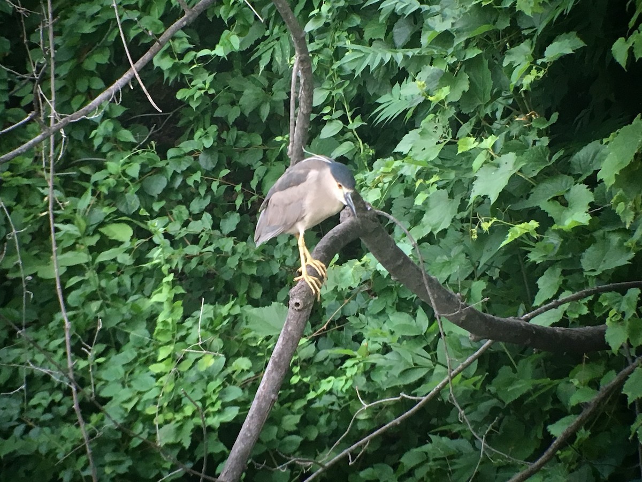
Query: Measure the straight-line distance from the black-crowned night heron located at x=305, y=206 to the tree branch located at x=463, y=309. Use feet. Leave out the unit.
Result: 1.9
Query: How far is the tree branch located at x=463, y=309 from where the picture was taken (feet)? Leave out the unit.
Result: 7.5
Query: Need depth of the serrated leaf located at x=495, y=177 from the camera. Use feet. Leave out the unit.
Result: 8.2
